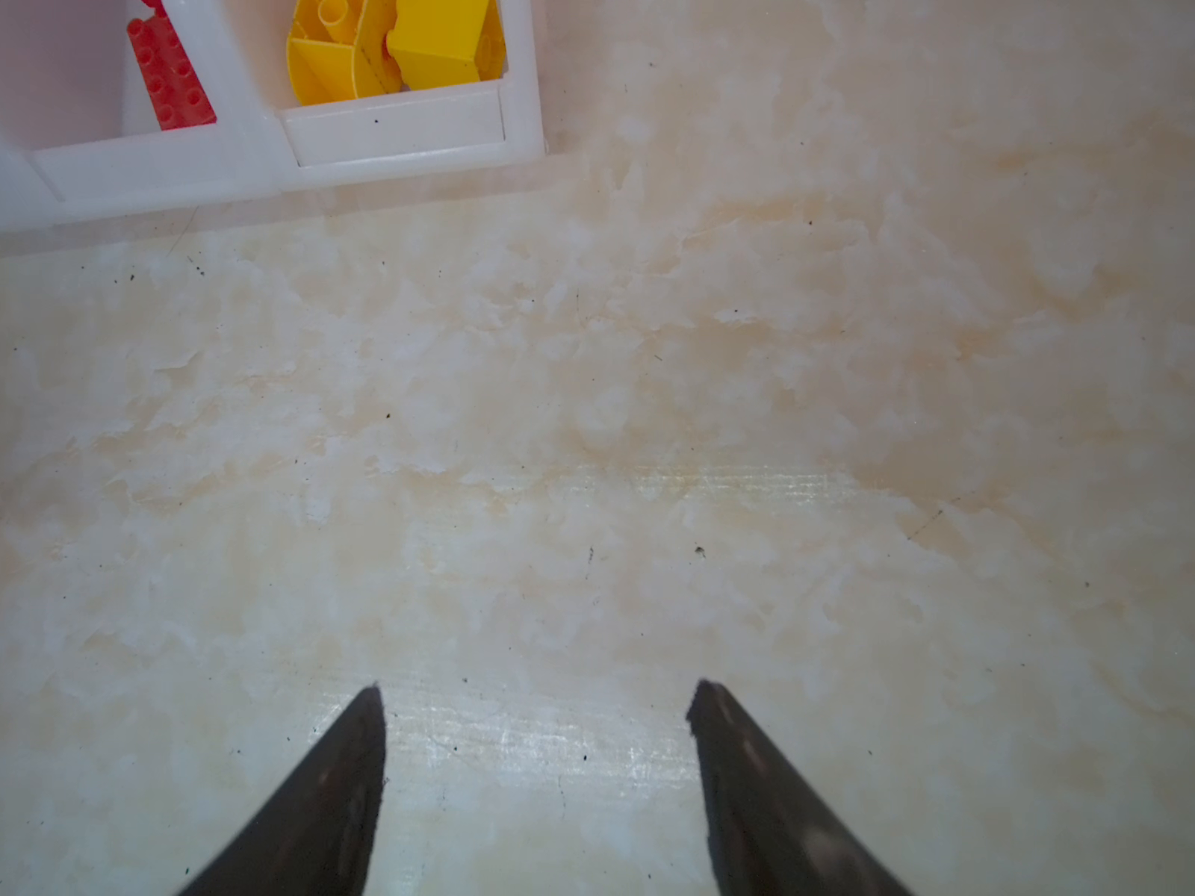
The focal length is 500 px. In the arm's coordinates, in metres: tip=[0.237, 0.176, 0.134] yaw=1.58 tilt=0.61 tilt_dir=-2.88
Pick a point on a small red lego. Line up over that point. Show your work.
Small red lego: pixel (170, 79)
Going straight down, the gripper lands at: (580, 588)
Gap right in the image ≈ -0.194 m
Gap up in the image ≈ 0.226 m
Image right, in the arm's axes = (cos(yaw), sin(yaw)) = (cos(1.58), sin(1.58)) = (-0.009, 1.000)
Image up, in the arm's axes = (-sin(yaw), cos(yaw)) = (-1.000, -0.009)
Move = gap right × image right + gap up × image up = -0.194 × (-0.009, 1.000) + 0.226 × (-1.000, -0.009) = (-0.224, -0.196) m
Goal = tip + move = (0.237, 0.176) + (-0.224, -0.196) = (0.013, -0.020) m
Length of the move = √((-0.224)² + (-0.196)²) = 0.298 m
Lined up already (within 0.02 m)? 0.298 ≥ 0.02, so no
